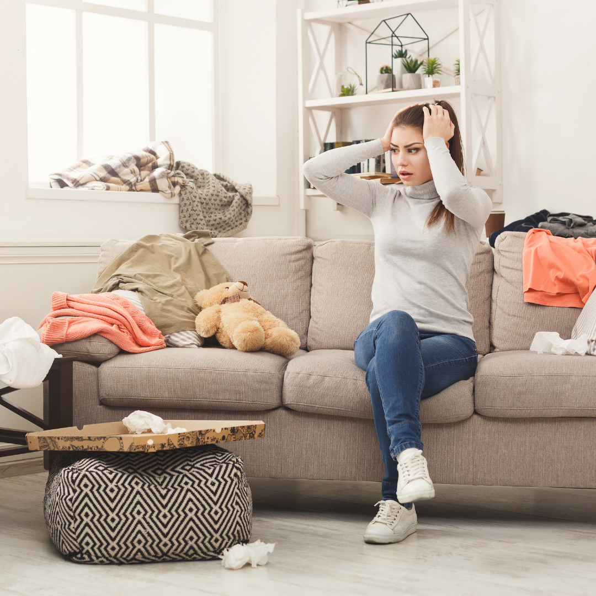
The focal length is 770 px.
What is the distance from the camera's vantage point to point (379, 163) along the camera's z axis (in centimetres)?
351

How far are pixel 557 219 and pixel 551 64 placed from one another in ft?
2.92

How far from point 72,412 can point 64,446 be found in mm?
313

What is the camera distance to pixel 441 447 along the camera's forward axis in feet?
6.93

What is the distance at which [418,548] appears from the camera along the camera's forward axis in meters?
1.87

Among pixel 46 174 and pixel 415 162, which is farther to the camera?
pixel 46 174

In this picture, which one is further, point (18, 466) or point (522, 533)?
point (18, 466)

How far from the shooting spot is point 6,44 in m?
2.90

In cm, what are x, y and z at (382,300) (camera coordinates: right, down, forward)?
(24, 1, 217)

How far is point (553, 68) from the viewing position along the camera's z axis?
3291 millimetres

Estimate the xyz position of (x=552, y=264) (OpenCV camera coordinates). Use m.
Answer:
(0.82, -0.11, 2.49)

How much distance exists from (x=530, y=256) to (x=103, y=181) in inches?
72.3

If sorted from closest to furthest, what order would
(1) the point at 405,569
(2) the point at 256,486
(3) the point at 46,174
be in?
(1) the point at 405,569, (2) the point at 256,486, (3) the point at 46,174

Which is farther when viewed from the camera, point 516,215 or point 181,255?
point 516,215

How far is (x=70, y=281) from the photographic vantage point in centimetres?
304

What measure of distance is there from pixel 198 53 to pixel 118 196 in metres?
1.06

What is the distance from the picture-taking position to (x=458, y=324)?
2131 mm

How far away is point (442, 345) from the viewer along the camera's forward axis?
203cm

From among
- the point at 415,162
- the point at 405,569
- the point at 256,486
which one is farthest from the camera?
the point at 256,486

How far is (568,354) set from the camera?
2.18 m

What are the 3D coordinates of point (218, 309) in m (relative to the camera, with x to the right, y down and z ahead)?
(-0.26, 0.04, 2.50)

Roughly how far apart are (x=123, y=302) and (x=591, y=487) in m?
1.48

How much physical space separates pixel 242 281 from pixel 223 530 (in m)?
1.10
